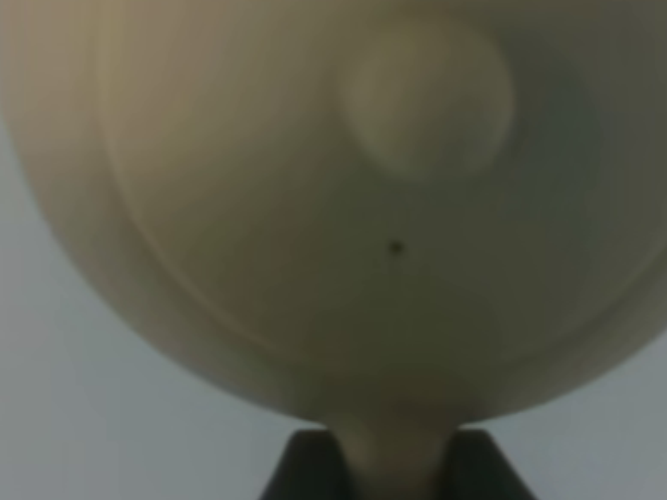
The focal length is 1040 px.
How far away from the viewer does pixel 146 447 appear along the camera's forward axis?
303 mm

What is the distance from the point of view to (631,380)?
0.282 m

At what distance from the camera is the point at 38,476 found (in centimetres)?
31.1

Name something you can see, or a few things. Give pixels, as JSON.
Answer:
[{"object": "teapot", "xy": [407, 91]}]

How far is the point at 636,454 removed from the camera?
0.932 feet

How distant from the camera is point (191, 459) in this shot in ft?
0.988

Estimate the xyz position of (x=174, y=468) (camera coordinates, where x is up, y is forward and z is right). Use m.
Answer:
(-0.062, 0.302, -0.045)

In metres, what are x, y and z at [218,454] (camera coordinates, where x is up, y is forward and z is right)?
(-0.058, 0.300, -0.032)

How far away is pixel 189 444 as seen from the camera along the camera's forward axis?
301 millimetres

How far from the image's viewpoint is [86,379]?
304mm

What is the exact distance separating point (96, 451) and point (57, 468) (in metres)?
0.013

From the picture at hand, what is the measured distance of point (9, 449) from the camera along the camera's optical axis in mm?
311
